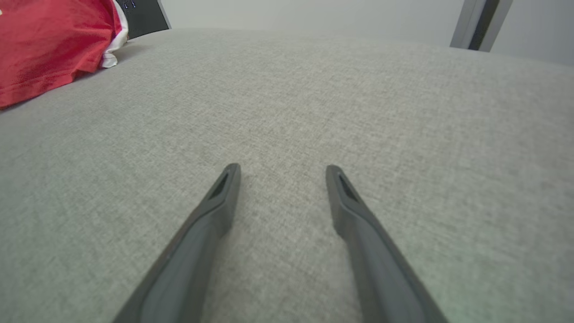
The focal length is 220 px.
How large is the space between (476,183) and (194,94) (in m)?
0.18

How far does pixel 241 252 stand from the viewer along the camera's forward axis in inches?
3.17

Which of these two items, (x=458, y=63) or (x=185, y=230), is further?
(x=458, y=63)

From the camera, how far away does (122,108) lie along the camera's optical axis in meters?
0.17

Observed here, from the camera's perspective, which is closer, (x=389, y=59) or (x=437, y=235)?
(x=437, y=235)

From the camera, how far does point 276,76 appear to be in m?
0.18

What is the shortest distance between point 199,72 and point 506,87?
0.24m

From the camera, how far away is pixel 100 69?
257 mm

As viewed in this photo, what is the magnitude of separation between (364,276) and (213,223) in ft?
0.17

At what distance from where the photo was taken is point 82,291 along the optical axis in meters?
0.08

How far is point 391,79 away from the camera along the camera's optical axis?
0.15m

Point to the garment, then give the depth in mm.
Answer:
[45,45], 220 mm

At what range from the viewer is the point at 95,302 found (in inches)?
2.95

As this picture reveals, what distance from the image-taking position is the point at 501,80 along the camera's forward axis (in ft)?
0.46

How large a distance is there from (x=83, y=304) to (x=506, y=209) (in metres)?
0.16

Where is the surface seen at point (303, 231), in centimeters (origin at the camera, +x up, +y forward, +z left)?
(-2.7, 8.3, -0.7)

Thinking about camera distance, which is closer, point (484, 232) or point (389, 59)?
point (484, 232)

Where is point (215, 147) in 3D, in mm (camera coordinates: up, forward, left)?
(6, 123, 39)
